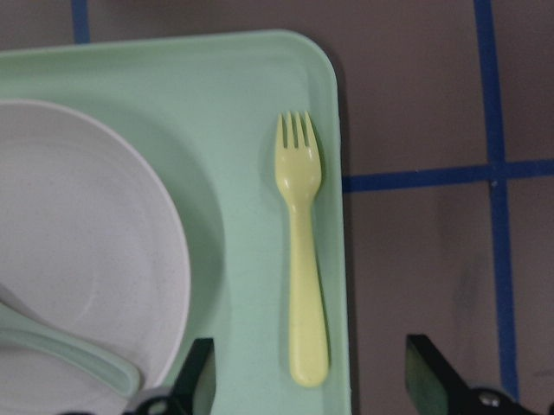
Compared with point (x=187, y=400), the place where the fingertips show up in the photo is higher.
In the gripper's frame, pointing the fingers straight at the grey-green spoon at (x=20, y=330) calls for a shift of 6.4 in to the left and 0.8 in down.
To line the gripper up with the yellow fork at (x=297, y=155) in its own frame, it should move 0.1 in to the left and 3.2 in up.
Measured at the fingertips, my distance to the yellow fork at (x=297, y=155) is 4.4 in.
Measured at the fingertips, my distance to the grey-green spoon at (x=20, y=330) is 7.0 in.
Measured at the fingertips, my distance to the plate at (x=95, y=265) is 5.6 in.
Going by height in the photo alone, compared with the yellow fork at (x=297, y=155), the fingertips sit lower.
